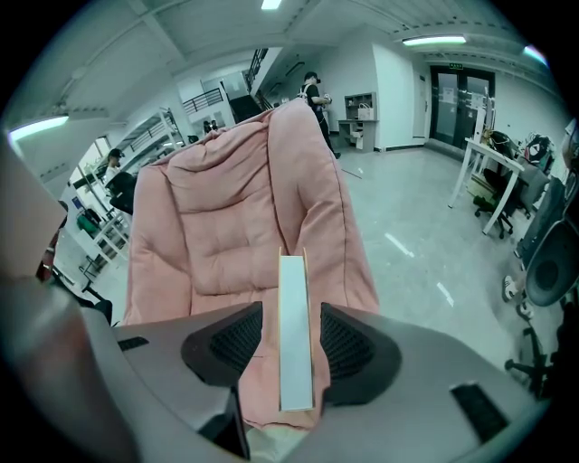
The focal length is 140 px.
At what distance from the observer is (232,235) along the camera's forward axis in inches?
16.21

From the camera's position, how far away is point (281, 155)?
0.29 metres

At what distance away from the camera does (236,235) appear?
410 millimetres

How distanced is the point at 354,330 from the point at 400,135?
4.13 meters

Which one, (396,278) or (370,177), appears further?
(370,177)

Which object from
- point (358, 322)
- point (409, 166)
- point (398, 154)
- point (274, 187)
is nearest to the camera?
point (358, 322)

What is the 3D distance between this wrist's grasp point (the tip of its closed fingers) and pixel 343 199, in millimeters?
188

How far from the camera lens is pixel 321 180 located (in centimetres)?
23.1

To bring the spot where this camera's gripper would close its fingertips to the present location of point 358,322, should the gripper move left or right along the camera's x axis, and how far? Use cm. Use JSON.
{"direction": "right", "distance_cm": 4.4}

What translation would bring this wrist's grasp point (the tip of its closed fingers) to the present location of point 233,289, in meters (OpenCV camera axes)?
(-0.174, 0.123, 0.309)

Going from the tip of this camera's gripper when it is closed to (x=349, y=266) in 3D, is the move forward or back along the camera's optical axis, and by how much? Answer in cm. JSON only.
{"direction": "forward", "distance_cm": 8.9}

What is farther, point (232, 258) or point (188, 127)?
point (188, 127)

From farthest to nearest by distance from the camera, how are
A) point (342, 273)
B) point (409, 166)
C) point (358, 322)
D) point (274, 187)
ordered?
1. point (409, 166)
2. point (274, 187)
3. point (342, 273)
4. point (358, 322)

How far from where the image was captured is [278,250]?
1.256ft

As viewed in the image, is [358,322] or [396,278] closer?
[358,322]

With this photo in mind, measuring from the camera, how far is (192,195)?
1.230ft

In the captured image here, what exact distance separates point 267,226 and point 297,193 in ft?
0.47

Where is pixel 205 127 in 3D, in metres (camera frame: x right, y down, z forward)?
(-2.258, -2.952, 2.780)

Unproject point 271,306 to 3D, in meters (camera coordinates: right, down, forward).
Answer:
(-0.051, 0.209, 0.382)

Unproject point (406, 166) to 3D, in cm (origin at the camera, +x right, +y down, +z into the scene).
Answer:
(202.1, -119.8, 176.0)

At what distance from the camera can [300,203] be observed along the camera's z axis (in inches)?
10.95

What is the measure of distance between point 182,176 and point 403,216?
5.200ft

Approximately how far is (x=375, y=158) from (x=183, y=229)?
3.10m

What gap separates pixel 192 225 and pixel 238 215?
6.77 inches

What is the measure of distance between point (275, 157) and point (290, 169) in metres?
0.08

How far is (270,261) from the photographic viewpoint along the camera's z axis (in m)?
0.39

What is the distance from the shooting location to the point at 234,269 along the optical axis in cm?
41.1
